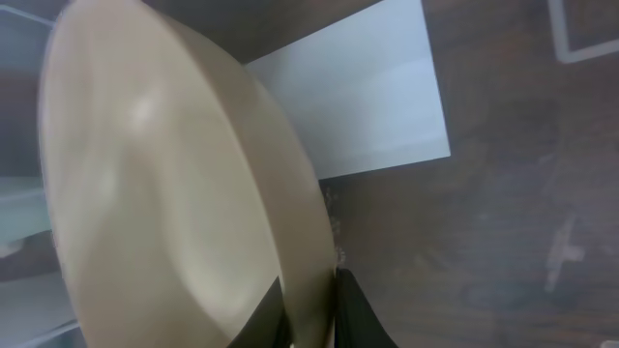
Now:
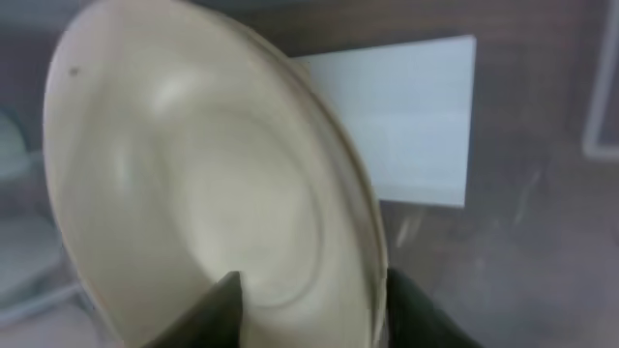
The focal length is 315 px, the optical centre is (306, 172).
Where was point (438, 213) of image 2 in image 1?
[428, 172]
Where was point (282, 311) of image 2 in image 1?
hidden
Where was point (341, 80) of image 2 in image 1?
[310, 63]
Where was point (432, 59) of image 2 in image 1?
[385, 19]
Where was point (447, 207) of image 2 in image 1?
[435, 163]
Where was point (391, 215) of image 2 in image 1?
[380, 187]
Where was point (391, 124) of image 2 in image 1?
[361, 91]
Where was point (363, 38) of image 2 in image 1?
[321, 20]
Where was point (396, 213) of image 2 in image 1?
[385, 183]
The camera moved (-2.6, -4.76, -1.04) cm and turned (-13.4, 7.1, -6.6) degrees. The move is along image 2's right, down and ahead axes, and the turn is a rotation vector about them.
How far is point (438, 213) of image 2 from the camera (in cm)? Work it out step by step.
Same point in image 1: (428, 172)
Lens distortion: small
Without the rotation = (428, 172) rotated by (13.4, -7.1, 6.6) degrees = (390, 110)
Disparity in y = 110 - 213 = -103 px
Pixels from centre = 110 - 172 = -62 px
Depth = (focal length * move down - pixels from centre * move ahead) / disparity = (315 * (-4.76) - (-62) * (-1.04)) / (-103) = (-1499.4 - 64.48) / (-103) = -1563.88 / (-103) = 15.2 cm
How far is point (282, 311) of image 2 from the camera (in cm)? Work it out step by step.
Same point in image 1: hidden, so can't triangulate
Estimated depth: about 16.0 cm
